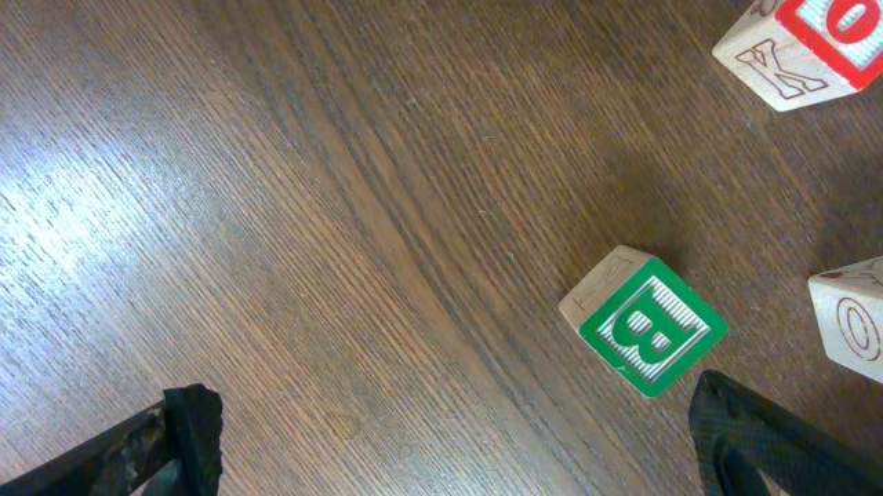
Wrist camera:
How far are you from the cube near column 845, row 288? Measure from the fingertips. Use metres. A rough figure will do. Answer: Approximately 0.13 metres.
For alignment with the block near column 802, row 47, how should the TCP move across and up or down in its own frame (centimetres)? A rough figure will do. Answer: Right 9 centimetres, then up 7 centimetres.
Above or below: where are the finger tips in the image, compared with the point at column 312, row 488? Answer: Above.
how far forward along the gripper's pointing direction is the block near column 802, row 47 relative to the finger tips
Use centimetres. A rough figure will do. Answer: Approximately 6 centimetres.
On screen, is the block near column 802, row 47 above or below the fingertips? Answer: Above.
